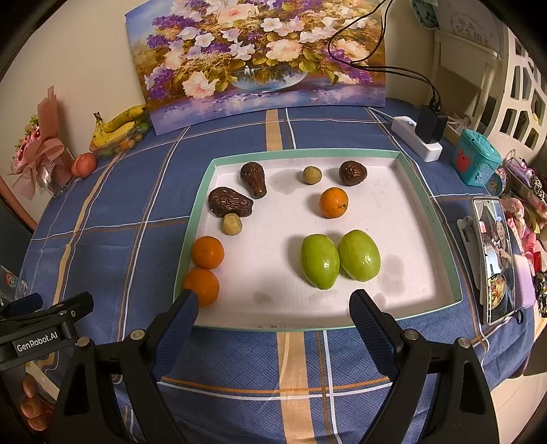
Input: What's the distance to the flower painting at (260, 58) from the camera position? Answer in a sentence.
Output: The distance from the camera to the flower painting at (260, 58) is 32.5 cm.
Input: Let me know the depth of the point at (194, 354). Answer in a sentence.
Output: The z-distance from the camera to the point at (194, 354) is 17.2 cm.
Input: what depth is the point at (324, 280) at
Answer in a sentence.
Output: Measured from the camera, the point at (324, 280) is 17.8 cm away.
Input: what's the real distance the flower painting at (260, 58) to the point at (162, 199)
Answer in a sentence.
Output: Between the flower painting at (260, 58) and the point at (162, 199), the distance is 35.0 cm.
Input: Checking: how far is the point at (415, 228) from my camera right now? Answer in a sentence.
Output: In this image, the depth of the point at (415, 228) is roughly 21.6 cm.
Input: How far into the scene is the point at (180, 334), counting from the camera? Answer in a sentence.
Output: The camera is separated from the point at (180, 334) by 8.1 cm.
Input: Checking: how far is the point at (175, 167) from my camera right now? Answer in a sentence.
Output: The camera depth at the point at (175, 167) is 33.5 cm.
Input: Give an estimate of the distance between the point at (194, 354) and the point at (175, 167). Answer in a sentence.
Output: A string stretched from the point at (194, 354) to the point at (175, 167) would measure 30.6 cm.
